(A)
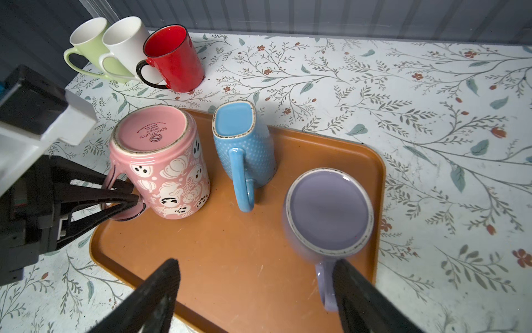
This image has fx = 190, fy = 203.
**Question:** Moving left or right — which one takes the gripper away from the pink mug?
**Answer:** Right

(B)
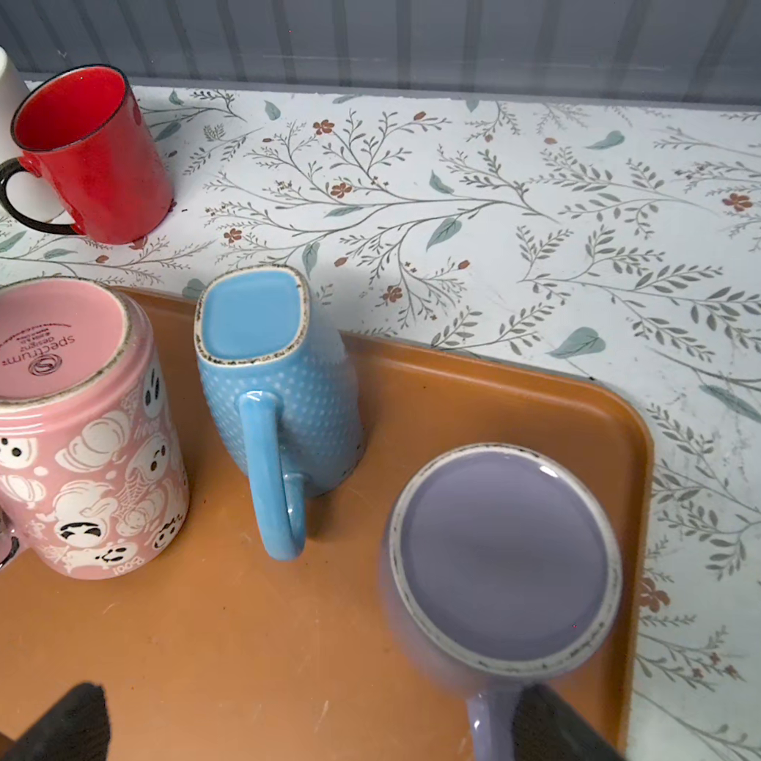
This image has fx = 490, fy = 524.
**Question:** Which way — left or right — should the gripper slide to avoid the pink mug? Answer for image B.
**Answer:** Right

